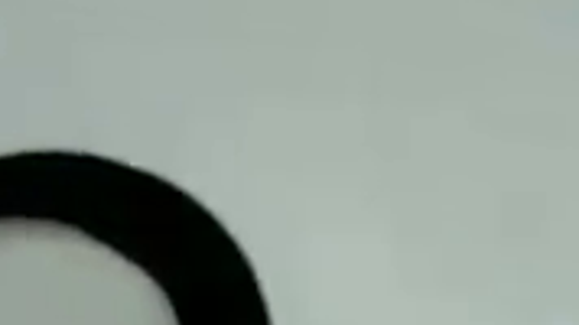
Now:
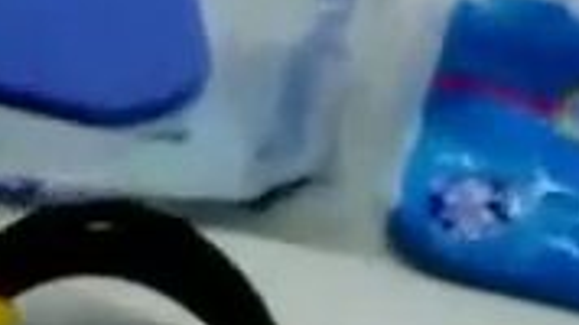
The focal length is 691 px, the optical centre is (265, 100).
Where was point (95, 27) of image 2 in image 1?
out of view
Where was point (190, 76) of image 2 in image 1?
out of view
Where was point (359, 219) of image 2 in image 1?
out of view
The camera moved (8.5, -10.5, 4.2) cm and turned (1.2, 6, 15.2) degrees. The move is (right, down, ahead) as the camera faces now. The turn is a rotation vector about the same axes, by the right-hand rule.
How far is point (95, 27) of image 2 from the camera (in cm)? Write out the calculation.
Same point in image 1: out of view, so can't triangulate
Depth ≈ 22.0 cm
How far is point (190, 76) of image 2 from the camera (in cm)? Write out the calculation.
Same point in image 1: out of view, so can't triangulate
Depth ≈ 20.5 cm
